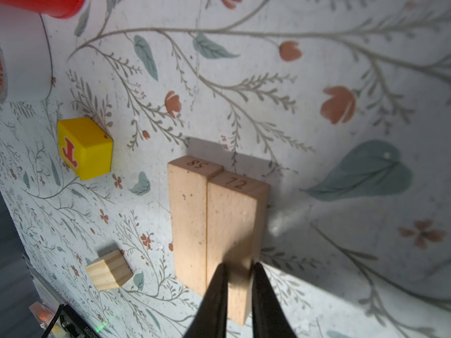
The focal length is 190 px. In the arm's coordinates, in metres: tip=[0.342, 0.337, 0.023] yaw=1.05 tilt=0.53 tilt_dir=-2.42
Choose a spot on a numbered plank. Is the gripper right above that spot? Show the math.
Numbered plank: pixel (191, 171)
Spot straight below the gripper: (238, 273)
Gap right in the picture ≈ -0.023 m
Gap up in the picture ≈ 0.047 m
Picture right, in the arm's axes = (cos(yaw), sin(yaw)) = (cos(1.05), sin(1.05)) = (0.498, 0.867)
Picture up, in the arm's axes = (-sin(yaw), cos(yaw)) = (-0.867, 0.498)
Move = gap right × picture right + gap up × picture up = -0.023 × (0.498, 0.867) + 0.047 × (-0.867, 0.498) = (-0.052, 0.003) m
Target = tip + move = (0.342, 0.337) + (-0.052, 0.003) = (0.290, 0.340) m
Length of the move = √((-0.052)² + 0.003²) = 0.052 m
Lined up (within 0.02 m)? 0.052 ≥ 0.02, so no
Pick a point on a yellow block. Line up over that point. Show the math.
Yellow block: pixel (85, 146)
Spot straight below the gripper: (238, 273)
Gap right in the picture ≈ -0.106 m
Gap up in the picture ≈ 0.051 m
Picture right, in the arm's axes = (cos(yaw), sin(yaw)) = (cos(1.05), sin(1.05)) = (0.498, 0.867)
Picture up, in the arm's axes = (-sin(yaw), cos(yaw)) = (-0.867, 0.498)
Move = gap right × picture right + gap up × picture up = -0.106 × (0.498, 0.867) + 0.051 × (-0.867, 0.498) = (-0.097, -0.067) m
Target = tip + move = (0.342, 0.337) + (-0.097, -0.067) = (0.245, 0.270) m
Length of the move = √((-0.097)² + (-0.067)²) = 0.118 m
Lined up before the move (within 0.02 m)? 0.118 ≥ 0.02, so no
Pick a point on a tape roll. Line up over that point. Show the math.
Tape roll: pixel (18, 57)
Spot straight below the gripper: (238, 273)
Gap right in the picture ≈ -0.164 m
Gap up in the picture ≈ 0.103 m
Picture right, in the arm's axes = (cos(yaw), sin(yaw)) = (cos(1.05), sin(1.05)) = (0.498, 0.867)
Picture up, in the arm's axes = (-sin(yaw), cos(yaw)) = (-0.867, 0.498)
Move = gap right × picture right + gap up × picture up = -0.164 × (0.498, 0.867) + 0.103 × (-0.867, 0.498) = (-0.171, -0.091) m
Target = tip + move = (0.342, 0.337) + (-0.171, -0.091) = (0.171, 0.246) m
Length of the move = √((-0.171)² + (-0.091)²) = 0.194 m
Lined up before the move (within 0.02 m)? 0.194 ≥ 0.02, so no
